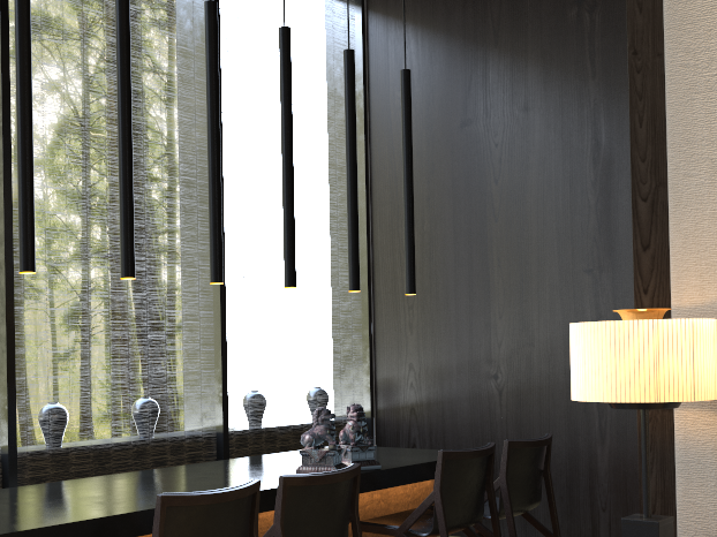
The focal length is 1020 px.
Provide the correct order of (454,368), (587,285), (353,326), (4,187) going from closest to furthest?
1. (4,187)
2. (587,285)
3. (454,368)
4. (353,326)

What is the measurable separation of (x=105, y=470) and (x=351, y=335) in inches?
96.8

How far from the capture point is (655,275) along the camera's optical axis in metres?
3.02

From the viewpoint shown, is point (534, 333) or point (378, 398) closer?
point (534, 333)

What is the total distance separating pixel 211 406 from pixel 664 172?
3.73 metres

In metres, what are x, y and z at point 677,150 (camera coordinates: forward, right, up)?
(3.01, 0.91, 0.34)

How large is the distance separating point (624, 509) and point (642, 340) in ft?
12.8

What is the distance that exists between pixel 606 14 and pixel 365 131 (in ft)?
6.17

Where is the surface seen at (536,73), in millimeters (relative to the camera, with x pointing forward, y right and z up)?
(6698, 1134, 1241)

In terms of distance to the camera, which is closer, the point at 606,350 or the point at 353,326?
the point at 606,350

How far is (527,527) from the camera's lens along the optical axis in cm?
654

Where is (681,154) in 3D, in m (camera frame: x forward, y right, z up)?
(3.00, 0.92, 0.32)

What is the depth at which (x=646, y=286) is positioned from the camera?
303 centimetres

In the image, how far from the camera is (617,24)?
6.38 m

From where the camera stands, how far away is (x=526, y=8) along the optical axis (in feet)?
22.2

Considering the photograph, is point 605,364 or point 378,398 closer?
point 605,364

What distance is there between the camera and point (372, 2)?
297 inches

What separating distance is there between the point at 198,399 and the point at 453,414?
5.84 ft

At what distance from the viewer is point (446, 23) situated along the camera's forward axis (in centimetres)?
714

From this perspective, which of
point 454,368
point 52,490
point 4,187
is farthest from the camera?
point 454,368

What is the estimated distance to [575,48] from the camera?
6.54m

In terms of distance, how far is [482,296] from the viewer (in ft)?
22.4

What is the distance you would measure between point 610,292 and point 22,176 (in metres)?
3.80
